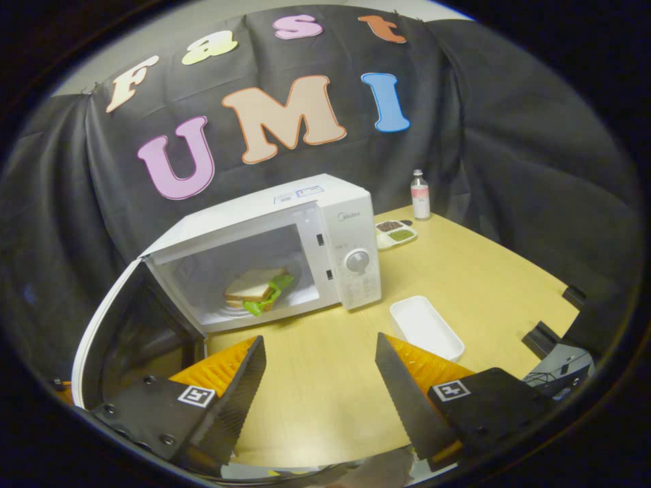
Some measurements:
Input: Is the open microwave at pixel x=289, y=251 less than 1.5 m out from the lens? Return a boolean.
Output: True
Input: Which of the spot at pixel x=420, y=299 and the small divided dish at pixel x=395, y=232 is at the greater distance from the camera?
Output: The more distant is the small divided dish at pixel x=395, y=232.
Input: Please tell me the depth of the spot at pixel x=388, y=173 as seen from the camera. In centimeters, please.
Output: The spot at pixel x=388, y=173 sits about 76.4 cm away.
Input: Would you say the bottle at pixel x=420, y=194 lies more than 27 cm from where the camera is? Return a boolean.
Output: True
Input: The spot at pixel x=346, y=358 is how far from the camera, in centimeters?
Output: Approximately 32.2 cm.
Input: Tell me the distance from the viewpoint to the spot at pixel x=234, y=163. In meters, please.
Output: The depth is 0.624 m.
